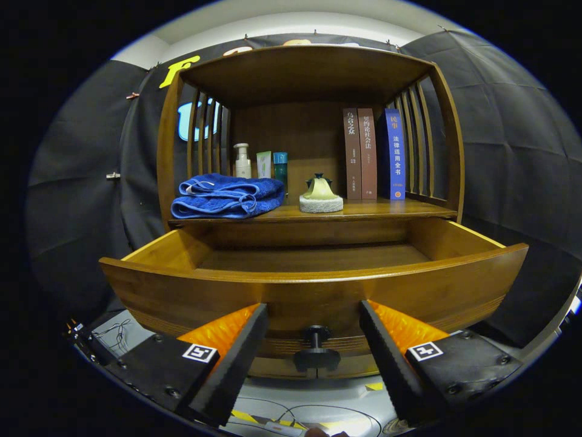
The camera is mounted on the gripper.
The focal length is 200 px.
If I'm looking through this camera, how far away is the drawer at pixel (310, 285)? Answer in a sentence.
From the viewpoint of this photo, the drawer at pixel (310, 285) is 13.5 centimeters away.

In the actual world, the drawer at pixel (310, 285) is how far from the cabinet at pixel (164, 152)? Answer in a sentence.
The distance separating the drawer at pixel (310, 285) and the cabinet at pixel (164, 152) is roughly 35.8 centimeters.

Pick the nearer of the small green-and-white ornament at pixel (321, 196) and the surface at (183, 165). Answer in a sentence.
The small green-and-white ornament at pixel (321, 196) and the surface at (183, 165) differ in depth, and the closer of them is the small green-and-white ornament at pixel (321, 196).

